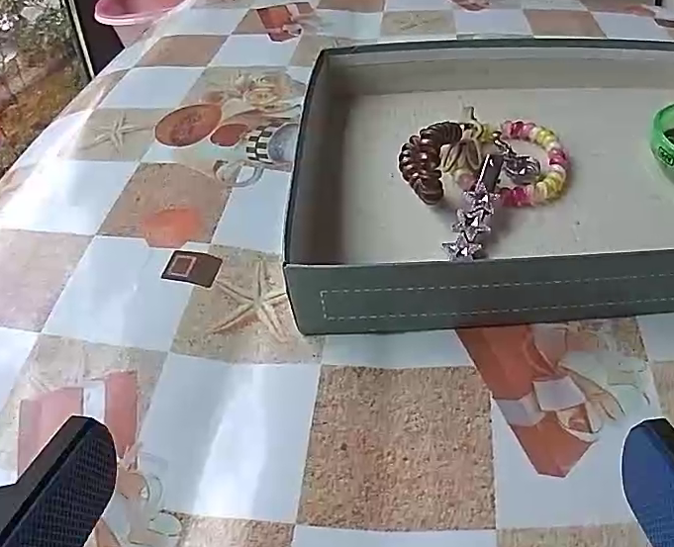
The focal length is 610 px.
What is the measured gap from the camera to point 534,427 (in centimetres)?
20.0

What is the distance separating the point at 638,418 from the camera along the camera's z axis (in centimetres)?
19.4

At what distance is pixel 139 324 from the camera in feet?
0.821

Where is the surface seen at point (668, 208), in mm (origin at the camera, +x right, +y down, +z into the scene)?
(164, -31, 270)

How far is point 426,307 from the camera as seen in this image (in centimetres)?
22.8

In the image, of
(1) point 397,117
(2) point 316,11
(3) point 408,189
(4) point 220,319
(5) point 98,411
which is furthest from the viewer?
(2) point 316,11

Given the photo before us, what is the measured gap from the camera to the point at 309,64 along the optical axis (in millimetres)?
430

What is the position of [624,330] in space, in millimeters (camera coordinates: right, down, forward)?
(114, 24, 225)

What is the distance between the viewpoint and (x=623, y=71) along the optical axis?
36.3cm

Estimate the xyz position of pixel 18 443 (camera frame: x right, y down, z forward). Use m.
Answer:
(-0.123, 0.066, 0.206)

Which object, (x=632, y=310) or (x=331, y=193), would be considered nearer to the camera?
(x=632, y=310)

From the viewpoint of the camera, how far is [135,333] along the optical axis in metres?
0.246

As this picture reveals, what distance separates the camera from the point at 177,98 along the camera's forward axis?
400mm

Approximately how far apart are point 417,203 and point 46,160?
0.233 meters

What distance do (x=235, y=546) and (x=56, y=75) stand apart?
1197 millimetres

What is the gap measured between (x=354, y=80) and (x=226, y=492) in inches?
10.90

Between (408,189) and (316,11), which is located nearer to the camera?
(408,189)

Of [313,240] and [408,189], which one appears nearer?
[313,240]

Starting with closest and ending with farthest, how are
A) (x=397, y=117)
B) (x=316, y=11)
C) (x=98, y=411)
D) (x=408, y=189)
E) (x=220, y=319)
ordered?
(x=98, y=411) → (x=220, y=319) → (x=408, y=189) → (x=397, y=117) → (x=316, y=11)

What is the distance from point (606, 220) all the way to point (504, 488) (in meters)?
0.146

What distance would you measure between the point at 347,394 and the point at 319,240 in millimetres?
83

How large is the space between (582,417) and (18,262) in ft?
0.876

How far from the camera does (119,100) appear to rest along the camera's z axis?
0.403 metres
